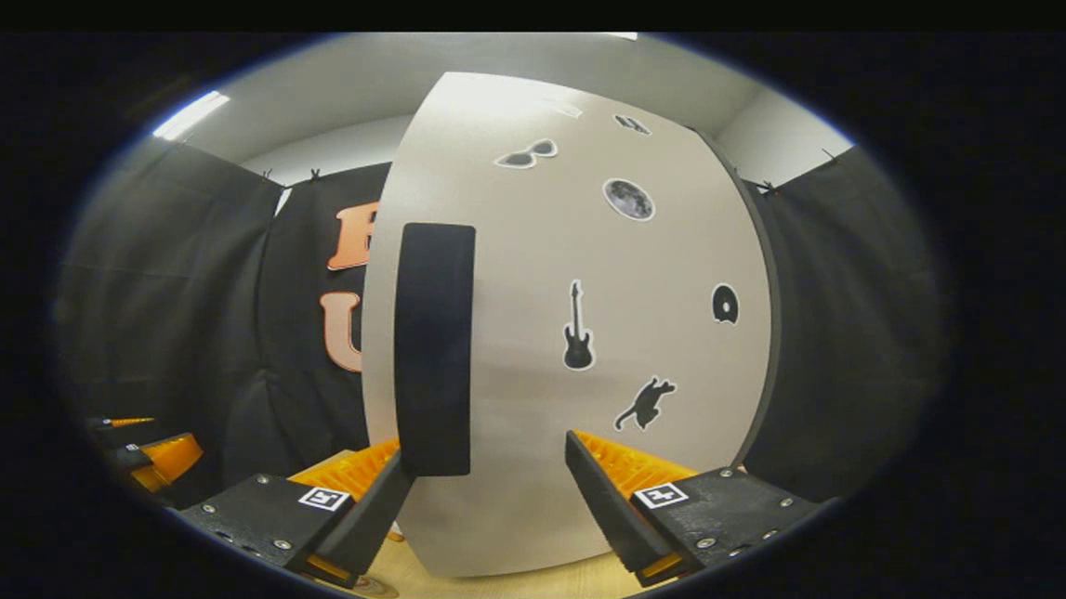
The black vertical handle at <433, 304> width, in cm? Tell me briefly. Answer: Probably around 3.0 centimetres.
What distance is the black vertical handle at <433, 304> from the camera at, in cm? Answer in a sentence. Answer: That's 11.6 centimetres.
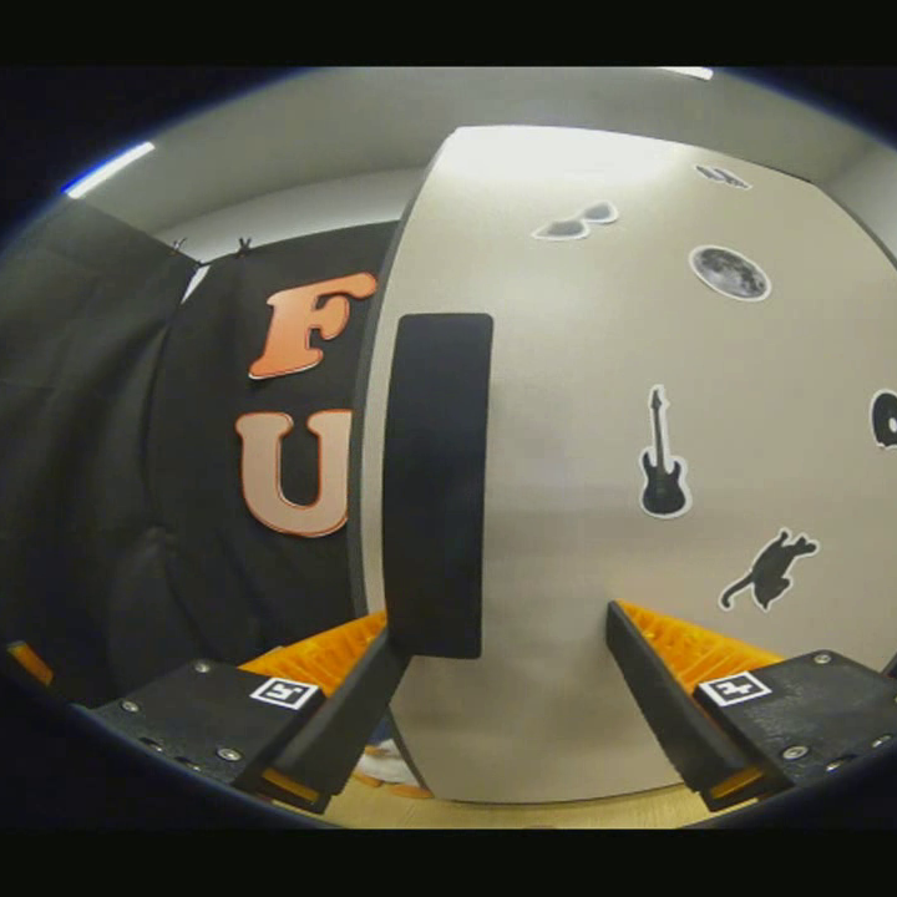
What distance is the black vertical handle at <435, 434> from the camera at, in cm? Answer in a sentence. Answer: That's 11.8 centimetres.
